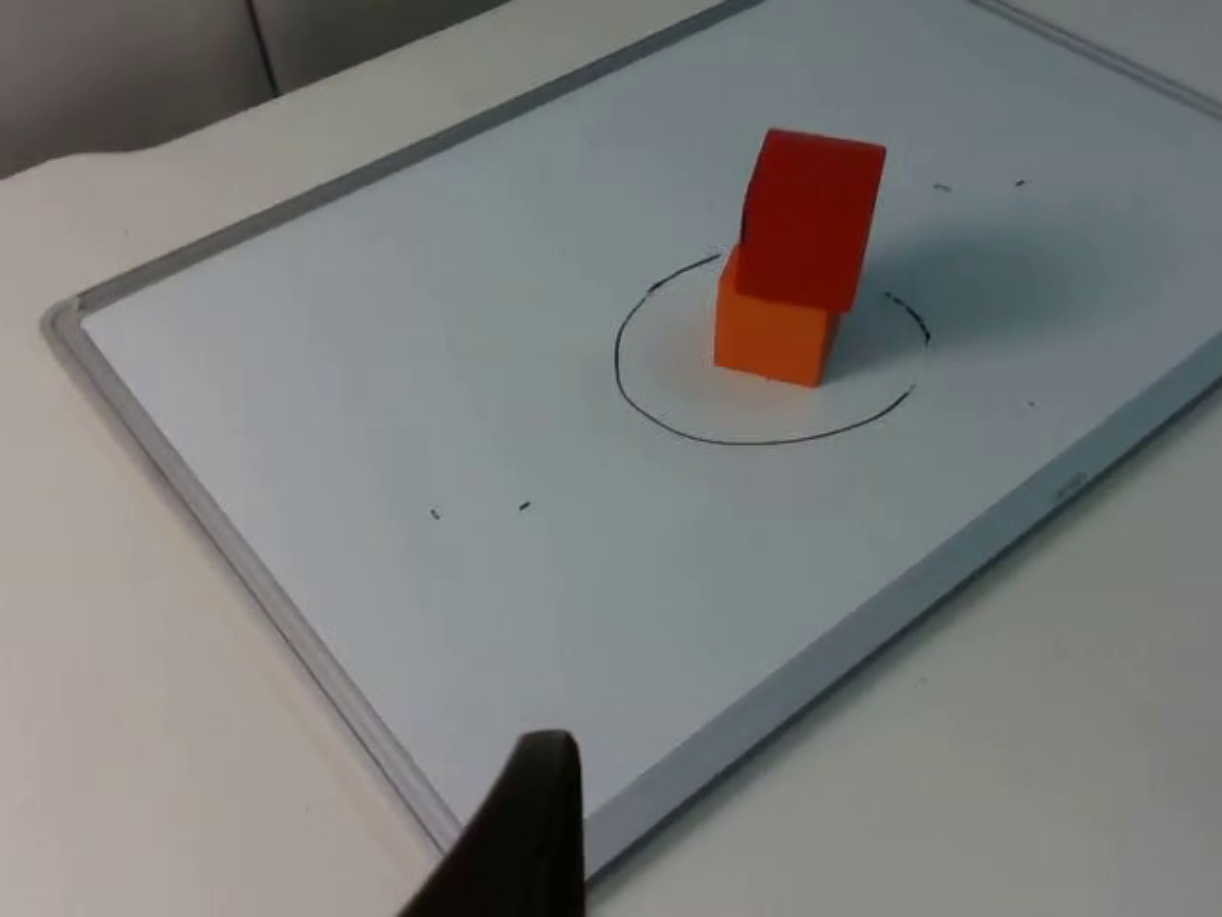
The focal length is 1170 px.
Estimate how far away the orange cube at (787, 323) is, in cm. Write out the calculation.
Actual span ≈ 5.3 cm
Opposite edges: (717, 302), (833, 338)
Span in pixels = √((833 - 717)² + (338 - 302)²) = 121 px
Distance from the camera = focal length · actual span / span in pixels = 1170 · 5.3 / 121 = 51.2 cm
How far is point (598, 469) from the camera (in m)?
0.502
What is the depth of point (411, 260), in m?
0.600
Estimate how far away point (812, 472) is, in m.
0.500
